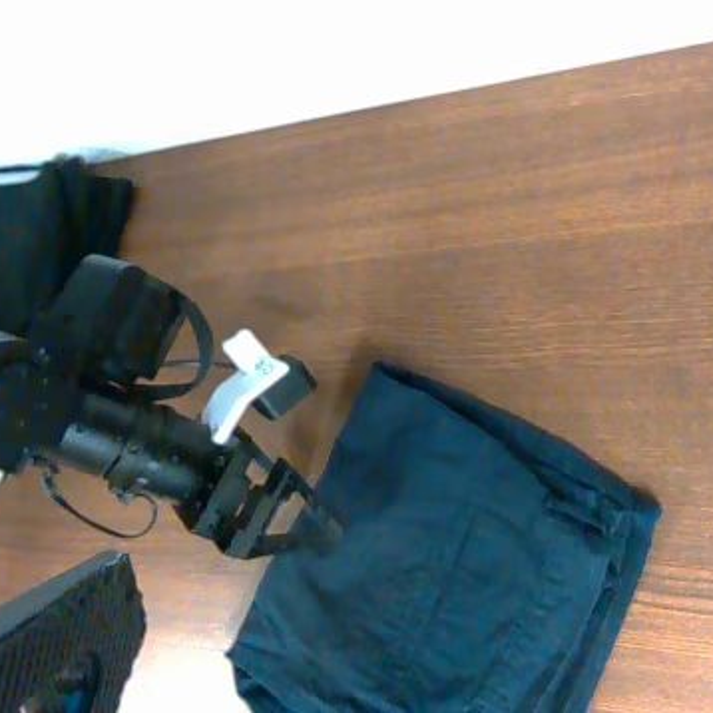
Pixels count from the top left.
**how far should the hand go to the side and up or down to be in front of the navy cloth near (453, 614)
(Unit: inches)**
0 in right and 12 in down in the gripper's own frame.

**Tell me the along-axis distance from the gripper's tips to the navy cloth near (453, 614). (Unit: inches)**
Around 11 in forward.

